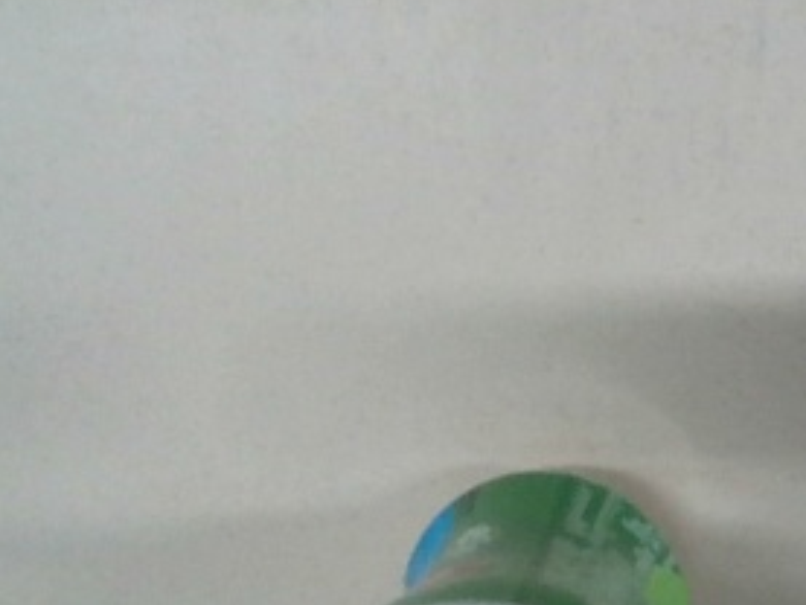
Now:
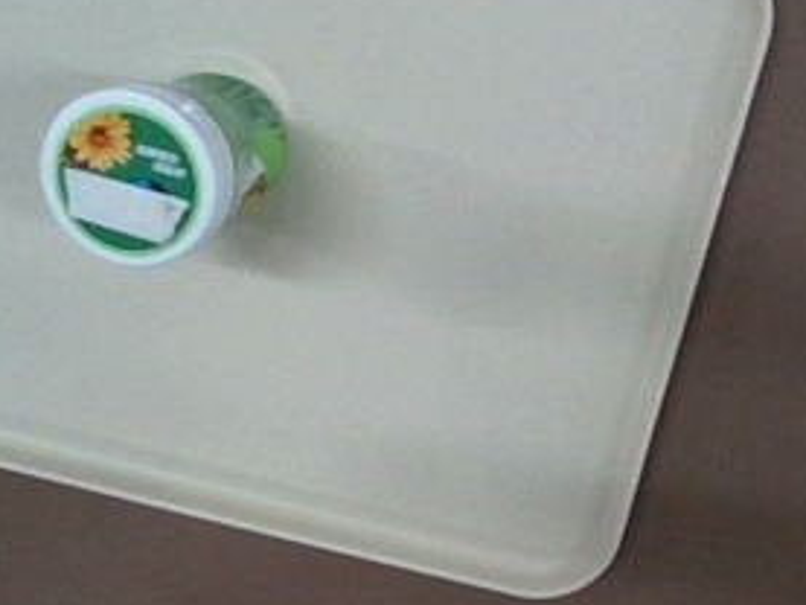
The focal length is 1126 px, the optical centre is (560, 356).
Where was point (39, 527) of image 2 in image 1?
out of view
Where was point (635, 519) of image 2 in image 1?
out of view
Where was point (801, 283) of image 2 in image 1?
out of view
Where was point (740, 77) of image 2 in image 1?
out of view
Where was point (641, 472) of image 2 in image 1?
out of view
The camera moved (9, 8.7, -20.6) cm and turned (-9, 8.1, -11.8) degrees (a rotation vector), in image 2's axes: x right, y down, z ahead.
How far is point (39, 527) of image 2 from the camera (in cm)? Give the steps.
Same point in image 1: out of view, so can't triangulate
Depth by eye: about 47.0 cm
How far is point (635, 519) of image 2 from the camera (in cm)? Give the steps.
Same point in image 1: out of view, so can't triangulate
Depth by eye: about 45.7 cm
